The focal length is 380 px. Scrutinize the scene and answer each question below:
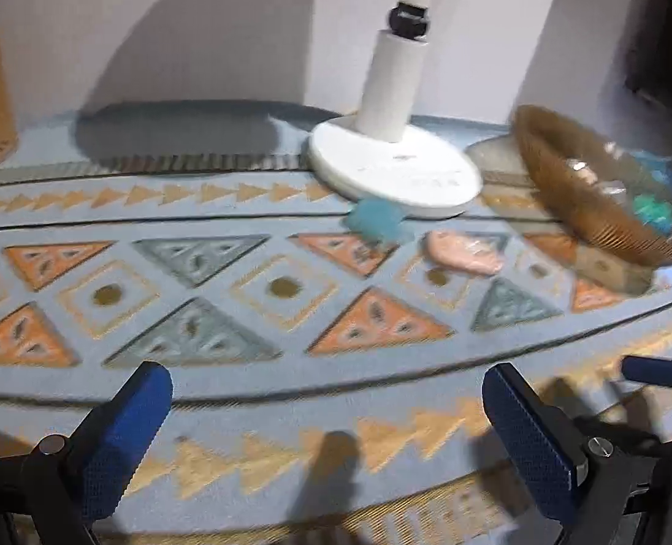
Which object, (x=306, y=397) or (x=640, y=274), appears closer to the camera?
(x=306, y=397)

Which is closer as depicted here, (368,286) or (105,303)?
(105,303)

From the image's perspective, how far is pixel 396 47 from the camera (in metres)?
0.27

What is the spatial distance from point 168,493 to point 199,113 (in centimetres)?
33.4

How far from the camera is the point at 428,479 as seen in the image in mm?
145

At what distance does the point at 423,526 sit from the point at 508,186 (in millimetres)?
340

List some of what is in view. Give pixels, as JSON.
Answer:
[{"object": "amber glass bowl", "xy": [560, 167]}]

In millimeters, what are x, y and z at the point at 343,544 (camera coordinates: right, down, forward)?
(4, 106, 120)

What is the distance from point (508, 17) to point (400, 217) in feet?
1.01

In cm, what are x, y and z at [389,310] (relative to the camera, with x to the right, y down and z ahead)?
(3.0, 2.1, 21.2)

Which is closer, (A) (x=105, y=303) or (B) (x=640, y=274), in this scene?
(A) (x=105, y=303)

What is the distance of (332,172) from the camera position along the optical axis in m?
0.28

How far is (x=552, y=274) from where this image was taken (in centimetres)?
27.1

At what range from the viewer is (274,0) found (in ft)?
0.92

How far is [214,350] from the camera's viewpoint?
171 millimetres

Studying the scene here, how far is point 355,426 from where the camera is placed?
0.521ft

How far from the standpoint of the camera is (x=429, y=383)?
0.18 meters

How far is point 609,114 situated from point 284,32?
0.51 m
